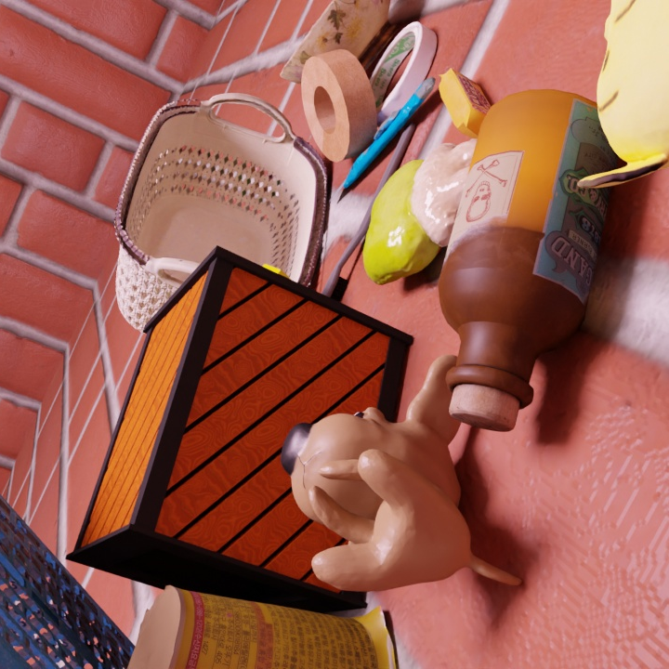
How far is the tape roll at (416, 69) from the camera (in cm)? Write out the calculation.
Edge pixels: (435, 33), (376, 103)
Actual size across the line of sight ≈ 8.1 cm
Size in pixels = √((435 - 376)² + (103 - 33)²) = 92 px
Focal length ≈ 850 px
Distance = focal length · actual size / size in pixels = 850 · 8.1 / 92 = 74.8 cm
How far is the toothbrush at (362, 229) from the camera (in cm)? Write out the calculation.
Edge pixels: (415, 123), (327, 296)
Actual size across the line of sight ≈ 15.6 cm
Size in pixels = √((415 - 327)² + (296 - 123)²) = 194 px
Distance = focal length · actual size / size in pixels = 850 · 15.6 / 194 = 68.4 cm
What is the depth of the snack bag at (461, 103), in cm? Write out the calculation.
Edge pixels: (447, 71), (478, 136)
Actual size across the line of sight ≈ 4.9 cm
Size in pixels = √((478 - 447)² + (136 - 71)²) = 72 px
Distance = focal length · actual size / size in pixels = 850 · 4.9 / 72 = 57.8 cm
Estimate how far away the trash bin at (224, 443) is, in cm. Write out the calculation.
Edge pixels: (311, 288), (207, 593)
Actual size across the line of sight ≈ 20.4 cm
Size in pixels = √((311 - 207)² + (593 - 288)²) = 322 px
Distance = focal length · actual size / size in pixels = 850 · 20.4 / 322 = 53.9 cm
